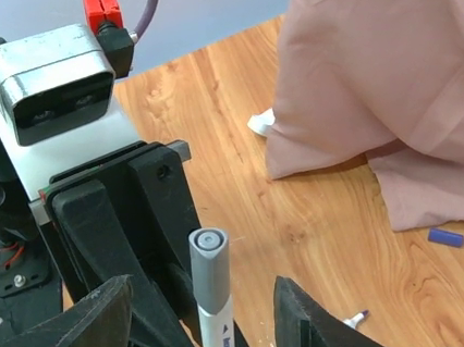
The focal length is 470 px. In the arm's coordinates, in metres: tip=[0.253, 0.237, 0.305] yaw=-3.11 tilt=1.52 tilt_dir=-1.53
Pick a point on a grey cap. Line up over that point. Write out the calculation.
Grey cap: pixel (209, 258)
Going straight down, the gripper lands at: (207, 301)
Error right in the image ≈ 0.006 m
Error up in the image ≈ 0.004 m
Image right, in the arm's axes = (cos(yaw), sin(yaw)) = (cos(-3.11), sin(-3.11)) = (-1.000, -0.032)
Image up, in the arm's axes = (-sin(yaw), cos(yaw)) = (0.032, -1.000)
Move = error right × image right + error up × image up = 0.006 × (-1.000, -0.032) + 0.004 × (0.032, -1.000) = (-0.006, -0.004) m
Goal = tip + move = (0.253, 0.237) + (-0.006, -0.004) = (0.247, 0.233) m
Distance to move = √((-0.006)² + (-0.004)²) = 0.007 m
Already lined up (within 0.02 m)? 0.007 < 0.02, so yes
